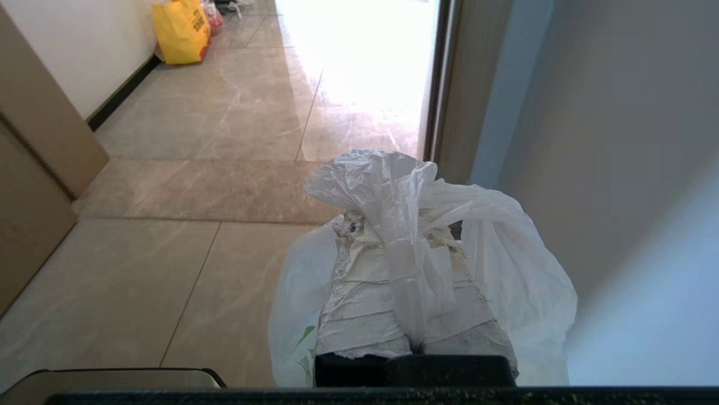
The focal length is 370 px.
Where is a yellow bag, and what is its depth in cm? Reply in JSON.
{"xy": [178, 16], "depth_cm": 152.2}
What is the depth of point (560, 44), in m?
0.542
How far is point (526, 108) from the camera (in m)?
0.672
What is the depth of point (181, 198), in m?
1.075
